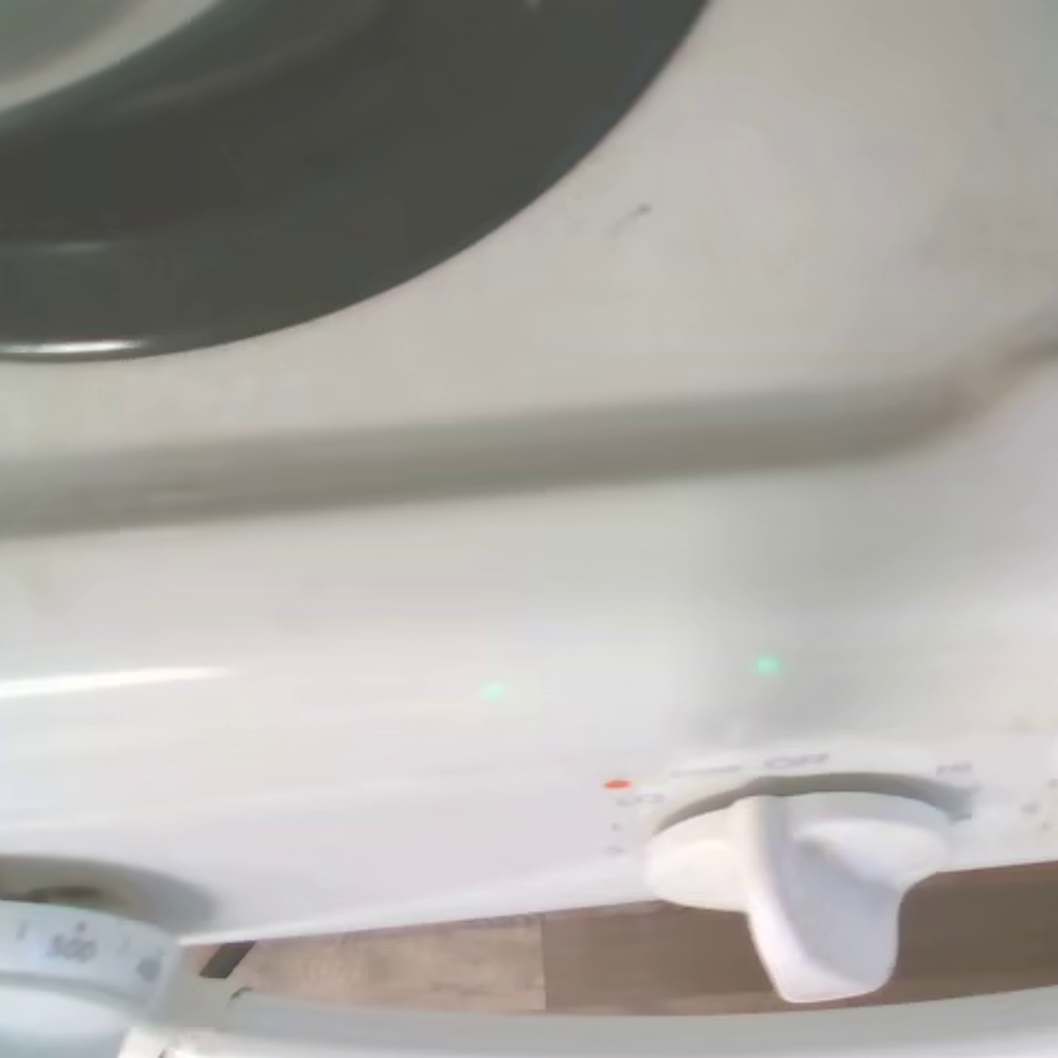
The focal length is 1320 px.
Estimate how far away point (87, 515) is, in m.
0.16
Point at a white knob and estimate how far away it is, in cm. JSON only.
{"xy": [817, 868], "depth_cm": 19.9}
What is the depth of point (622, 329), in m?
0.17
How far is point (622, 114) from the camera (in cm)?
16.8
